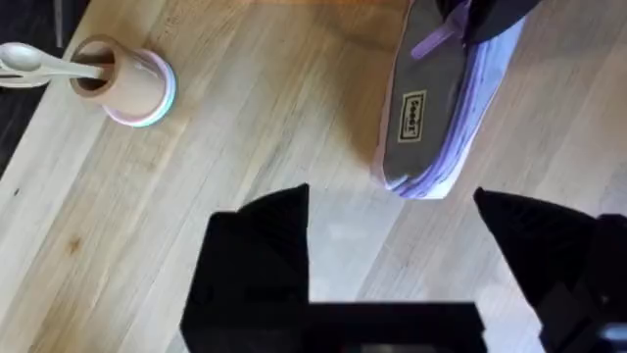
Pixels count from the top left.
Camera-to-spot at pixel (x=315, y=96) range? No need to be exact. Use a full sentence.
The spot at pixel (x=315, y=96) appears at a camera distance of 35cm.
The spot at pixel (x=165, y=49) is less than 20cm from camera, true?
no
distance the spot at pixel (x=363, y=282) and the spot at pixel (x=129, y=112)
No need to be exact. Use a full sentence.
From the spot at pixel (x=363, y=282) to the spot at pixel (x=129, y=112) it is 28cm.
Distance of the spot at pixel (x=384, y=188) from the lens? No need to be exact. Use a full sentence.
From the viewpoint of this photo, the spot at pixel (x=384, y=188) is 33cm away.
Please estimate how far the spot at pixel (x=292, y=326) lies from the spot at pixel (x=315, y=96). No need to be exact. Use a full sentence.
The distance from the spot at pixel (x=292, y=326) to the spot at pixel (x=315, y=96) is 28cm.
